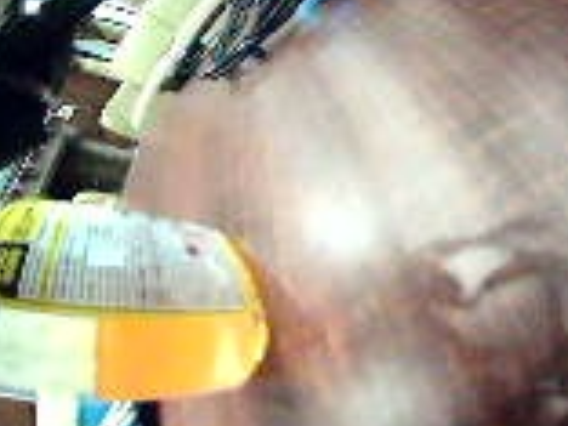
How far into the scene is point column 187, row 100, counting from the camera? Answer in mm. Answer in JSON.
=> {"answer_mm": 359}
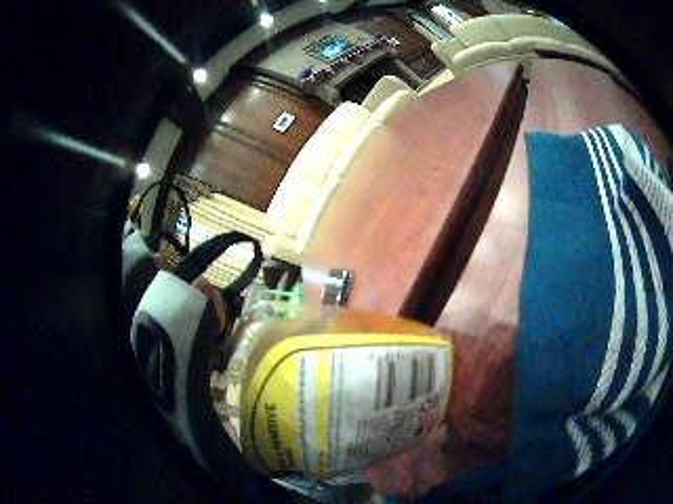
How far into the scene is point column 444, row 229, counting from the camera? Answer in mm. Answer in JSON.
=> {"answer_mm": 124}
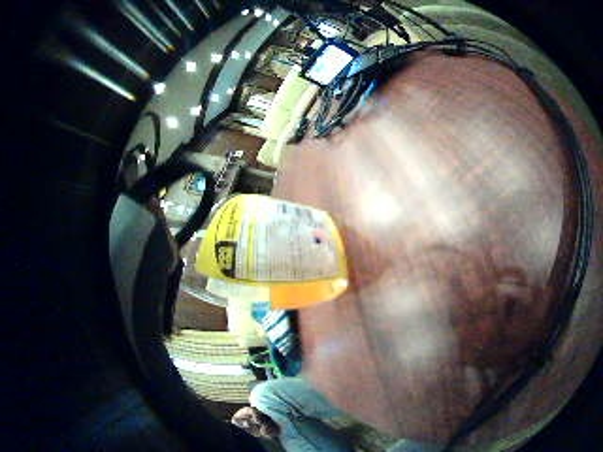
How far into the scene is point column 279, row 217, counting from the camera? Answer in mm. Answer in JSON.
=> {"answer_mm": 88}
